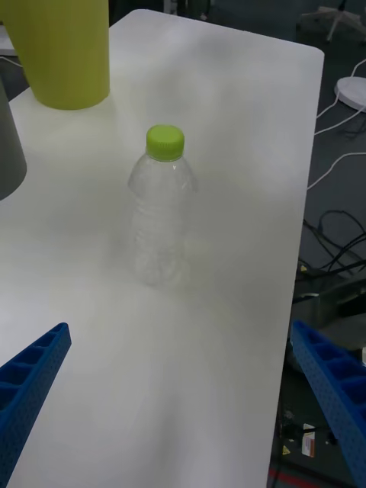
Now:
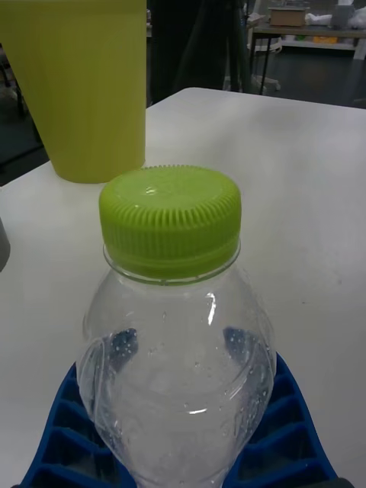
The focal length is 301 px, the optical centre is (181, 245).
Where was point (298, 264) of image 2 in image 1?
[222, 165]
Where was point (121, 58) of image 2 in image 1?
[91, 5]
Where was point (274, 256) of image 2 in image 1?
[207, 160]
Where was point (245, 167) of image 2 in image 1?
[190, 95]
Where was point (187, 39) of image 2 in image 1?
out of view
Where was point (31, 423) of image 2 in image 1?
[76, 249]
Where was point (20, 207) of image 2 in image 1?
[18, 129]
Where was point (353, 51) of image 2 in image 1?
out of view
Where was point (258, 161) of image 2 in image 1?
[200, 90]
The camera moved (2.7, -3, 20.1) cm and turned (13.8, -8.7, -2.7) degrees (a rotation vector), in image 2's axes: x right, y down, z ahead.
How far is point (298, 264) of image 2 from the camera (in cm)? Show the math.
Match in image 1: (222, 165)
Lens distortion: small
With the camera's turn undone = (222, 165) rotated by (-13.8, 8.7, 2.7) degrees = (270, 241)
Shift in x = 270 - 298 = -28 px
Pixels from centre = 270 - 181 = 89 px
Depth = (focal length × move right - pixels from centre × move ahead) / shift = (301 × 2.7 - 89 × 20.1) / (-28) = (812.7 - 1788.9) / (-28) = -976.2 / (-28) = 34.9 cm
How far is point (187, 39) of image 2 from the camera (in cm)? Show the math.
Match in image 1: out of view, so can't triangulate
Depth by eye ≈ 124.5 cm
